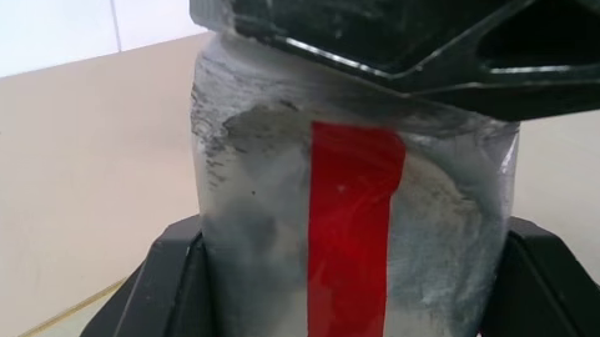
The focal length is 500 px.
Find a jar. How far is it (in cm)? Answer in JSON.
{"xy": [352, 310], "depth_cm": 7.3}
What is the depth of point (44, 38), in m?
0.57
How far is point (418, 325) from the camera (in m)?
0.07
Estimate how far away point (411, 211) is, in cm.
6.7
